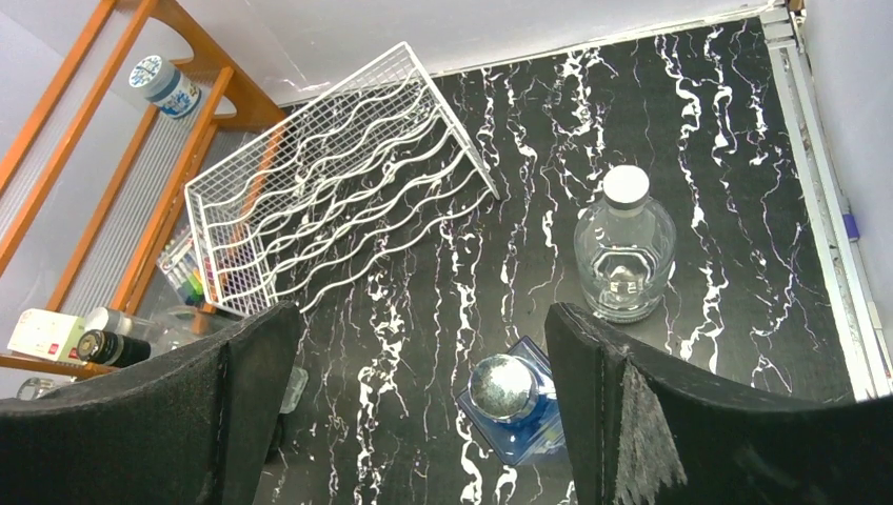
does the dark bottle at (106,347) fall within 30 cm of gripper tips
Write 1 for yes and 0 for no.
0
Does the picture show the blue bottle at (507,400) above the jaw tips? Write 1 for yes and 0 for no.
0.
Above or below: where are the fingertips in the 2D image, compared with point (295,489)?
The fingertips appear above point (295,489) in the 2D image.
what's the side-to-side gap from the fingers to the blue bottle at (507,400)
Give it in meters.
Just about 0.038 m to the right.
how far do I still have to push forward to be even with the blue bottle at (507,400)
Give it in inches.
About 0.4 in along the axis.
